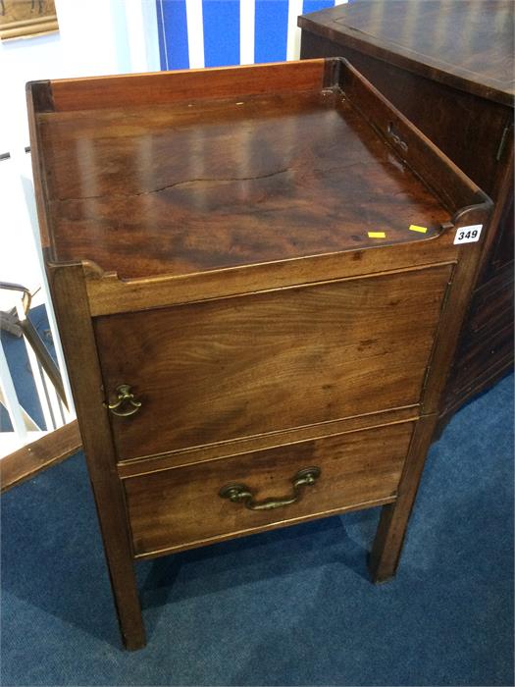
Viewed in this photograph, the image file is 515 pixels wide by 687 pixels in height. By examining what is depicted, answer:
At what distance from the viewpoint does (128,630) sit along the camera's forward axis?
1.03 metres

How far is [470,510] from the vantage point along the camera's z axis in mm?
1308

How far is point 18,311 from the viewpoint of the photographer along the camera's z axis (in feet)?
5.56

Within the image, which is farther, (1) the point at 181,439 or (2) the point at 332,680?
(2) the point at 332,680

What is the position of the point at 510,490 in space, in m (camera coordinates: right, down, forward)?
(0.56, 0.32, 1.35)

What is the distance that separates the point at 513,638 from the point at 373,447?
1.67ft

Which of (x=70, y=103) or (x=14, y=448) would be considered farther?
(x=14, y=448)

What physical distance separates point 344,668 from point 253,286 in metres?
0.75

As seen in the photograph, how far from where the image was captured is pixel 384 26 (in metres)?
1.14

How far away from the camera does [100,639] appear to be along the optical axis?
108cm

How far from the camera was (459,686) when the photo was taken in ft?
3.37

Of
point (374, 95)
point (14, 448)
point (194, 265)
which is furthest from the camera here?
point (14, 448)

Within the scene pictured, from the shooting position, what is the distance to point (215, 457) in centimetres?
82

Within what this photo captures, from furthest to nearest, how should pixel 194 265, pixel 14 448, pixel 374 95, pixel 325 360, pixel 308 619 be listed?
1. pixel 14 448
2. pixel 308 619
3. pixel 374 95
4. pixel 325 360
5. pixel 194 265

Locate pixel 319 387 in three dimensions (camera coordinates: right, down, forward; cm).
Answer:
(8, 6, 79)

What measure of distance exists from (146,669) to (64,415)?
94cm

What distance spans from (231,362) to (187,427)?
0.11 metres

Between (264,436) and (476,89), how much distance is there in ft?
1.92

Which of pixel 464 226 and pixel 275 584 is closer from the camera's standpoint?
pixel 464 226

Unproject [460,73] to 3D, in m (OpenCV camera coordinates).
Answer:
(0.31, -0.41, 0.92)

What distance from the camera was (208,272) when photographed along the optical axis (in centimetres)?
64

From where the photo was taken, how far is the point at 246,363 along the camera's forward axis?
0.74 metres

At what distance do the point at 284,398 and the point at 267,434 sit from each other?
0.06 metres
